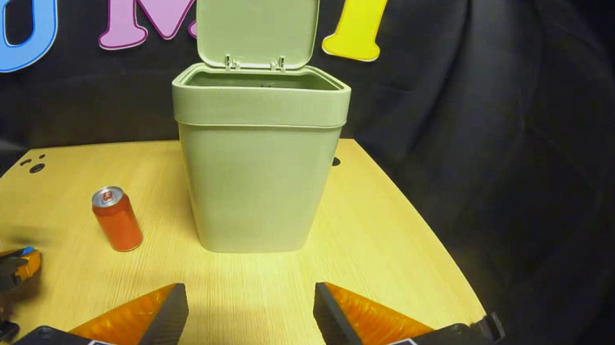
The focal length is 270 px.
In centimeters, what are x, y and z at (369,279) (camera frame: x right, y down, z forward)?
(10.9, 19.4, 38.3)

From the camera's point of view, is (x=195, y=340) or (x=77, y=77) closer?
(x=195, y=340)

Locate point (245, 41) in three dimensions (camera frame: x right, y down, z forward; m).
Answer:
(-0.086, -0.237, 0.356)

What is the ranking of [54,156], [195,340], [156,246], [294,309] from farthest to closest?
[54,156] > [156,246] > [294,309] > [195,340]

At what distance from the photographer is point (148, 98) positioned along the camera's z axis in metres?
0.514

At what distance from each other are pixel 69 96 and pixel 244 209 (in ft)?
1.868

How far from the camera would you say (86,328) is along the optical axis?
6.2cm

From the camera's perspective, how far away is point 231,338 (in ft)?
0.853

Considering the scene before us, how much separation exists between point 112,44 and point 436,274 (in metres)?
0.832

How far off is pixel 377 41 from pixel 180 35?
1.483 ft

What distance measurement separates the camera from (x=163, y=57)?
0.445 metres

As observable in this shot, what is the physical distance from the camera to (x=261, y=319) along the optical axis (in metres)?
0.294

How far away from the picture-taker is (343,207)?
0.527m

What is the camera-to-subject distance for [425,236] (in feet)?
1.607

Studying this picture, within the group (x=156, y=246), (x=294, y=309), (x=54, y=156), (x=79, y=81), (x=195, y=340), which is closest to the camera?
(x=195, y=340)

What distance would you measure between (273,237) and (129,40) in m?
0.528

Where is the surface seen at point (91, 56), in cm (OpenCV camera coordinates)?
(-45.2, -30.5, 36.7)

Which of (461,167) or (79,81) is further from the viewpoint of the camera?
(461,167)

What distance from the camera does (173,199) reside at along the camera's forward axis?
0.463m

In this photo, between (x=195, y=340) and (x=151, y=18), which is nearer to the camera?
(x=195, y=340)

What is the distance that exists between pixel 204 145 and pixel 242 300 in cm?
24.5

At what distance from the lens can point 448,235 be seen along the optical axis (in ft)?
2.484

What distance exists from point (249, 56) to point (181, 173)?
1.091 ft
